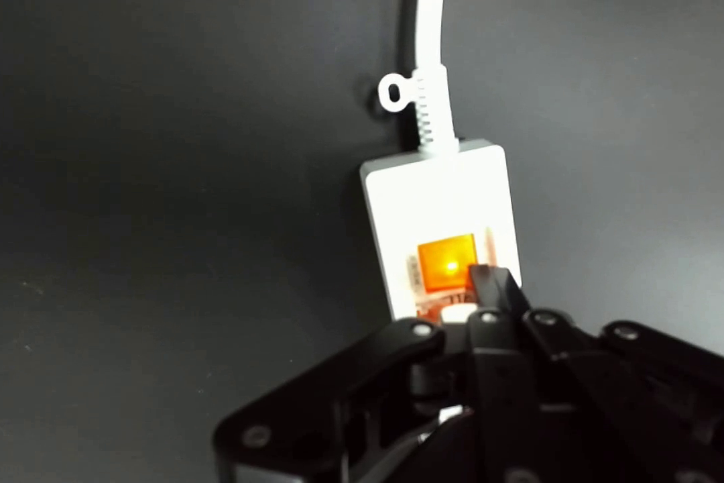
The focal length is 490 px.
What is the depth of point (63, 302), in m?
0.20
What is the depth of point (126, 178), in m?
0.19
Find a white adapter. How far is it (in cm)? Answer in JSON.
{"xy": [436, 195], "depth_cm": 17.1}
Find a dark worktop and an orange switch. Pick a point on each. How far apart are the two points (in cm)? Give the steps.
Dark worktop: pixel (172, 221), depth ~ 19.5 cm
Orange switch: pixel (446, 261), depth ~ 17.7 cm
Gap in the image plane ~ 10.8 cm
Depth gap = 19.5 - 17.7 = 1.8 cm
Distance = sqrt(gap in the image plane**2 + depth gap**2) = sqrt(10.8**2 + 1.8**2) = 10.9 cm
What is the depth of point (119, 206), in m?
0.19
